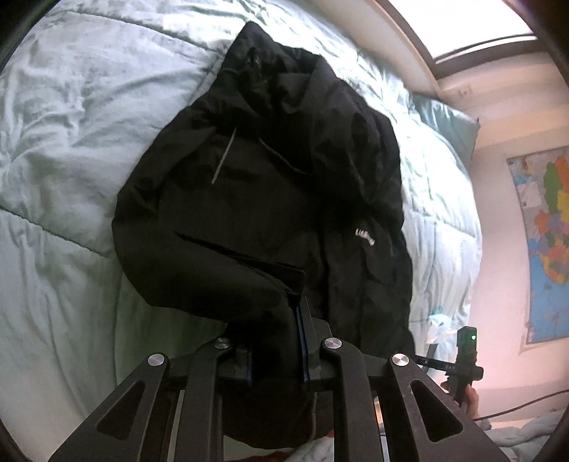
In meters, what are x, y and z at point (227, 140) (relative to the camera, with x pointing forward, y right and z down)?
(0.208, -0.056, -0.106)

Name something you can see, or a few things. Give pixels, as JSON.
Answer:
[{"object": "pale quilt", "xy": [60, 149]}]

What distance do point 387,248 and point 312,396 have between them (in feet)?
1.26

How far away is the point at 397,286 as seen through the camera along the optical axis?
39.8 centimetres

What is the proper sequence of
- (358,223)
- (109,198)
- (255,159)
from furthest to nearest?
(358,223), (255,159), (109,198)

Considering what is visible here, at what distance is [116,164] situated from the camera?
14.9cm

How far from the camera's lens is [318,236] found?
0.28 metres

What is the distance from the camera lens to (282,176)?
9.83 inches

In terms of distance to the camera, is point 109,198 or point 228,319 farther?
point 109,198

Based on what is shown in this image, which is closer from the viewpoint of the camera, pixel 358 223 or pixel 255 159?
pixel 255 159

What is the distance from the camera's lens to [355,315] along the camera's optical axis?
0.29 meters

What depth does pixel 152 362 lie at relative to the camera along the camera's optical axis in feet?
0.20

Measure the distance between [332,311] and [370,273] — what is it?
0.11 meters

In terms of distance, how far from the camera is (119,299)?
0.14 metres

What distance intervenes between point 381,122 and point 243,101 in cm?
31.2

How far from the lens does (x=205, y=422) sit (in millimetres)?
40

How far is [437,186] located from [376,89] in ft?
1.38

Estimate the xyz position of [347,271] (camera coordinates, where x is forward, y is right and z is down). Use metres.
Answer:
(0.300, 0.095, 0.043)
